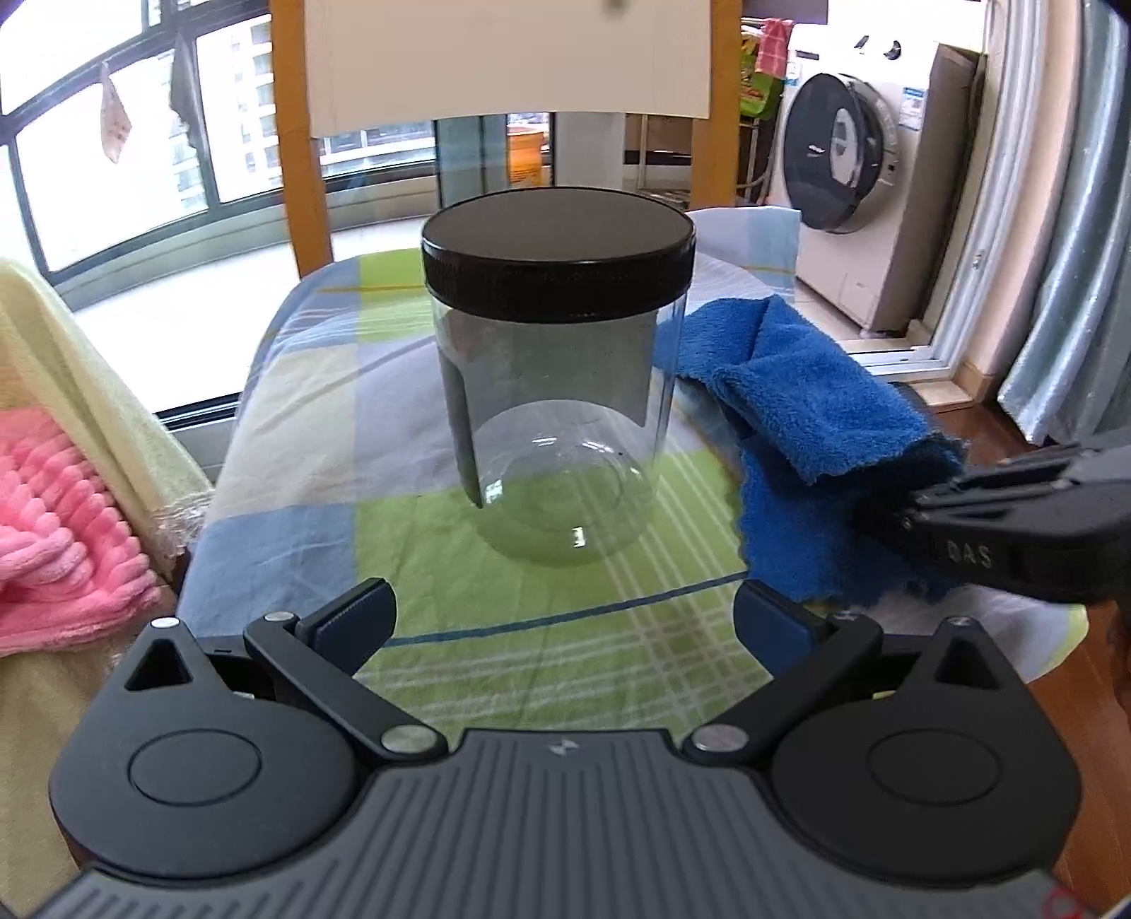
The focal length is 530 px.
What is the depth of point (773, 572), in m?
0.198
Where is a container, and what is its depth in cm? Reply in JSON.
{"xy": [559, 292], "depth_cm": 13.0}
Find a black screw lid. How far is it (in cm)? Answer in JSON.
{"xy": [524, 253], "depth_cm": 13.0}
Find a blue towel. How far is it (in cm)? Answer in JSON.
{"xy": [830, 438], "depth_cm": 21.5}
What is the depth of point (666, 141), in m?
2.039
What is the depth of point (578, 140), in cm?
61.2
